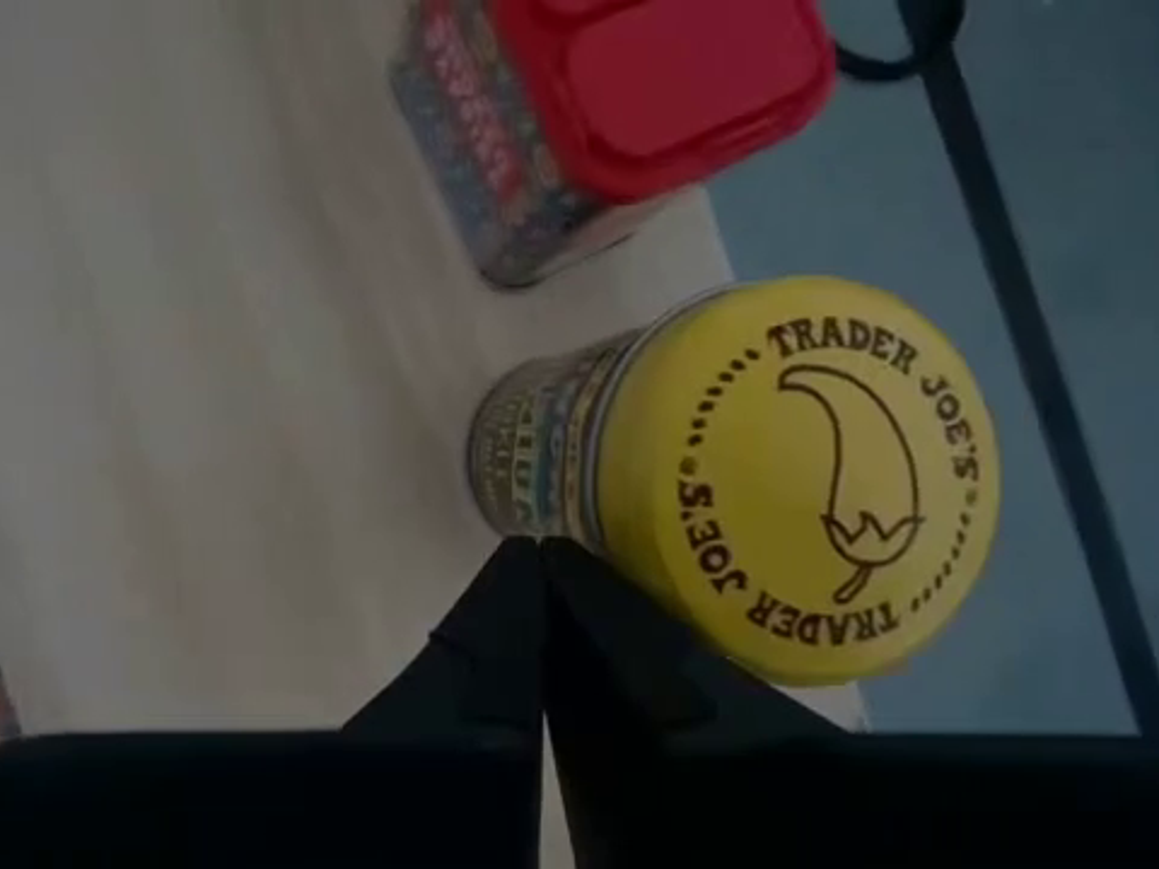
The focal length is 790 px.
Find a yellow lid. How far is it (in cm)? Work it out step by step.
Location: (800, 467)
Opposite edges: (651, 345), (963, 597)
Apparent size = sqrt((963 - 651)**2 + (597 - 345)**2) = 401 px
Physical size ~ 5.0 cm
Distance from the camera = focal length * physical size / apparent size = 790 * 5.0 / 401 = 9.9 cm
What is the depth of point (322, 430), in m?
0.186
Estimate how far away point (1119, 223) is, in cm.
127.5
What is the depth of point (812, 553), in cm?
9.4
